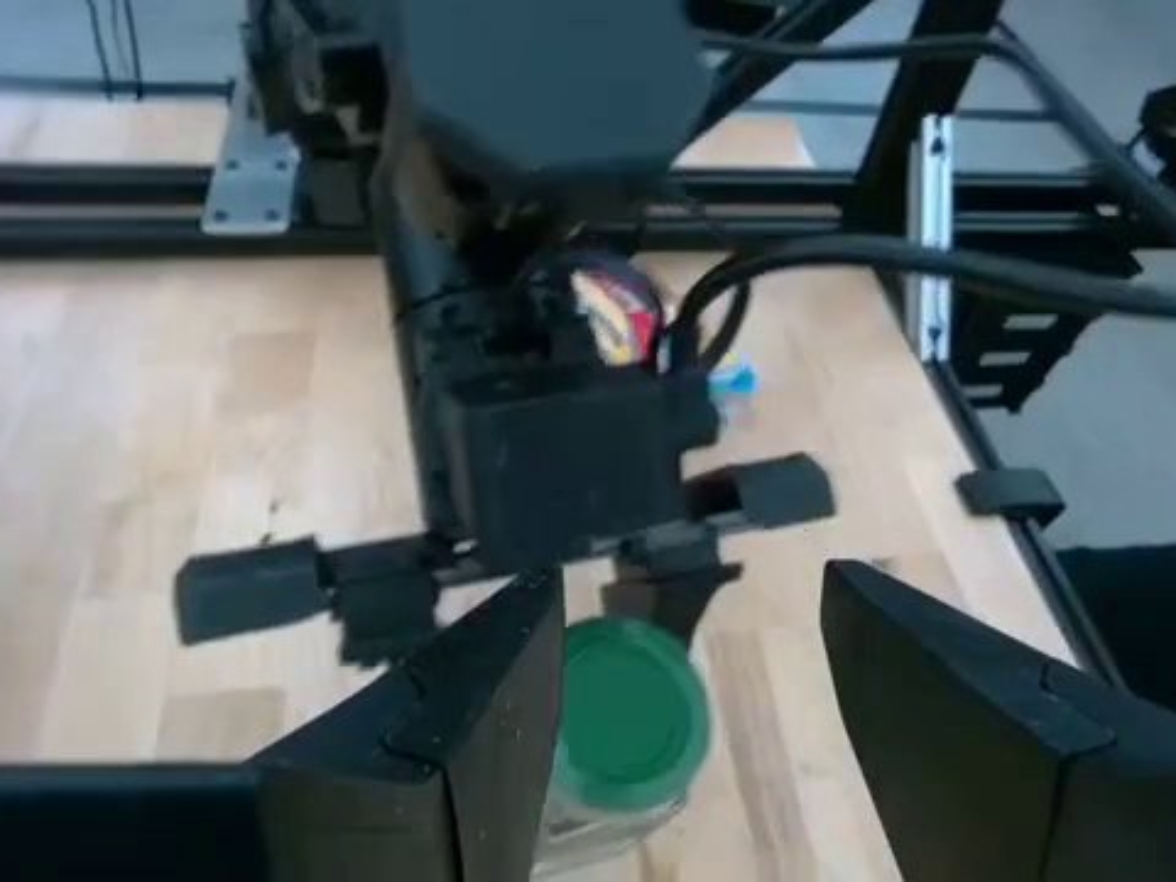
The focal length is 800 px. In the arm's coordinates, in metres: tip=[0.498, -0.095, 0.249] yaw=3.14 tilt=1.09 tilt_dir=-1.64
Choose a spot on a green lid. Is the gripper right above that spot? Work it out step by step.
Green lid: pixel (638, 714)
Spot straight below the gripper: (617, 791)
Gap right in the picture ≈ 0.005 m
Gap up in the picture ≈ 0.016 m
Picture right, in the arm's axes = (cos(yaw), sin(yaw)) = (cos(3.14), sin(3.14)) = (-1.000, 0.002)
Picture up, in the arm's axes = (-sin(yaw), cos(yaw)) = (-0.002, -1.000)
Move = gap right × picture right + gap up × picture up = 0.005 × (-1.000, 0.002) + 0.016 × (-0.002, -1.000) = (-0.005, -0.016) m
New position = tip + move = (0.498, -0.095) + (-0.005, -0.016) = (0.493, -0.111) m
Distance to move = √((-0.005)² + (-0.016)²) = 0.017 m
Lined up (within 0.02 m)? 0.017 < 0.02, so yes
